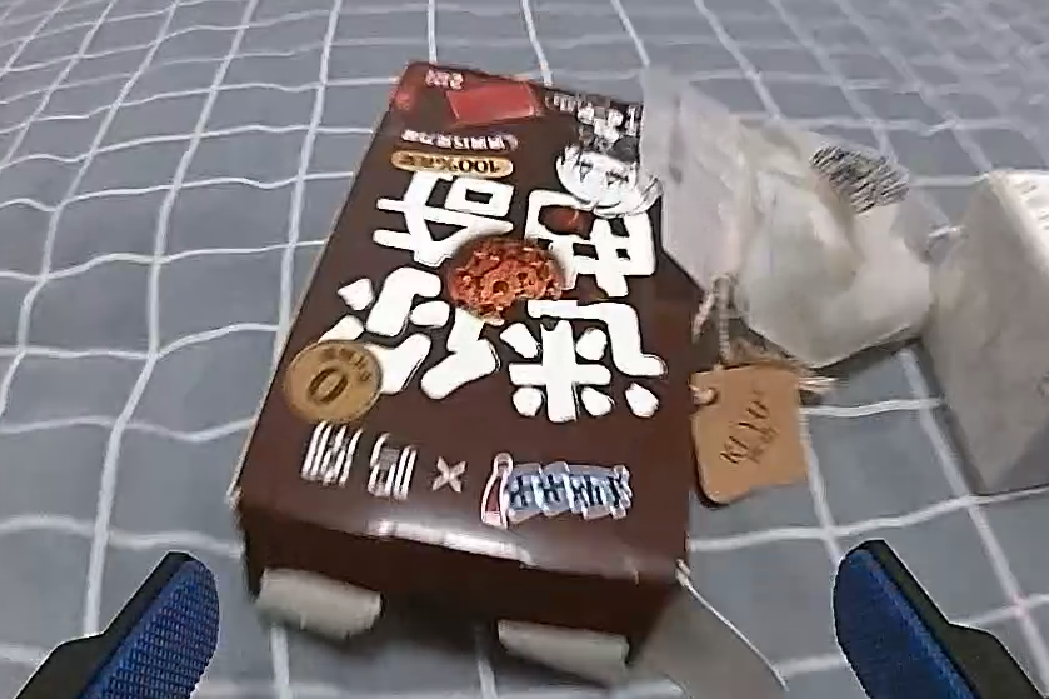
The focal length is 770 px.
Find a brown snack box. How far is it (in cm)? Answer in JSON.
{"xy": [469, 430], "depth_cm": 15.6}
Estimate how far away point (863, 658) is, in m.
0.099
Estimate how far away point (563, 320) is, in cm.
17.4
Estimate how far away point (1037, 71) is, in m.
0.393
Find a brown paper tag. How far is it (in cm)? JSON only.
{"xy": [748, 408], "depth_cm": 20.2}
